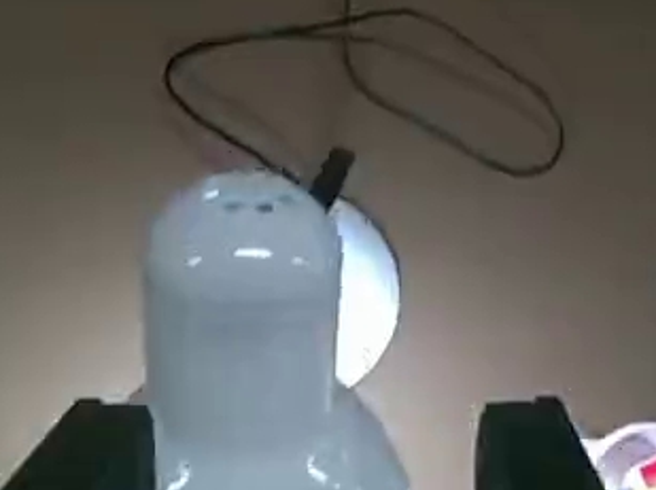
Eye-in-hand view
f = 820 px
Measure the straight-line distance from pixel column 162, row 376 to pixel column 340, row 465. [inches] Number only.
2.2

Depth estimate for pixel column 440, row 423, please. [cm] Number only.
53.0

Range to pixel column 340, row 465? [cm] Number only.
23.3

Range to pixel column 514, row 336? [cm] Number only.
55.1

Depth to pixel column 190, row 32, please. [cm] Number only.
58.7

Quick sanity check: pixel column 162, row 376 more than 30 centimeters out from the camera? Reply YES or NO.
NO.

